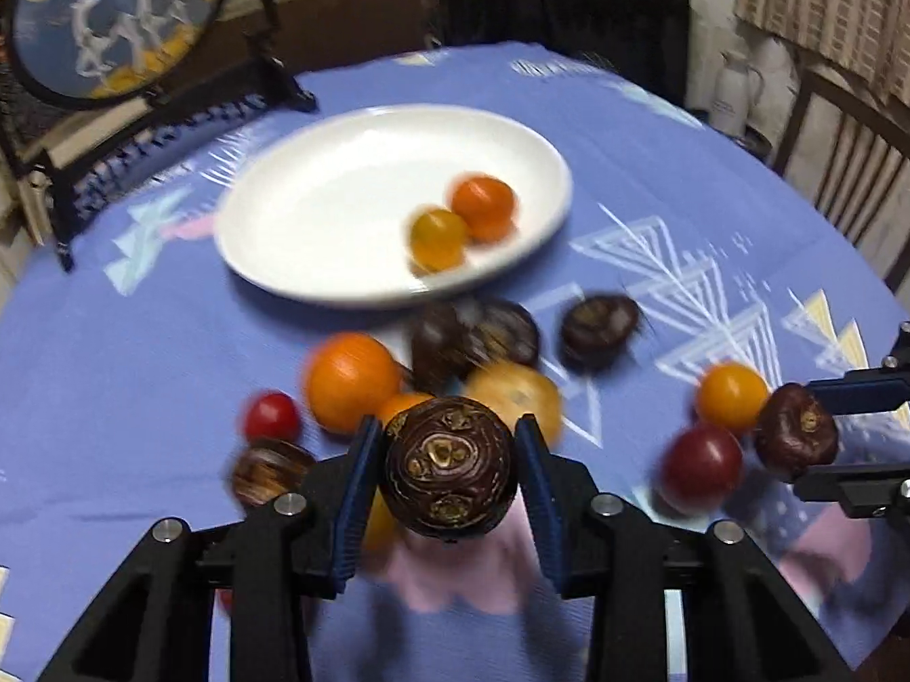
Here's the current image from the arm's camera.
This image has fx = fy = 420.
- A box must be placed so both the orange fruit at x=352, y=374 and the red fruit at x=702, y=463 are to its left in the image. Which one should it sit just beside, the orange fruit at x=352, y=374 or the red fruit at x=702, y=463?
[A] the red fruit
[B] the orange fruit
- A
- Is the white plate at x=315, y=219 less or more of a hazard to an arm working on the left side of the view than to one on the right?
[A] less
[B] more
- B
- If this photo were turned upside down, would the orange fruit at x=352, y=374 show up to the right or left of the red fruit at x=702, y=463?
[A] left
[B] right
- B
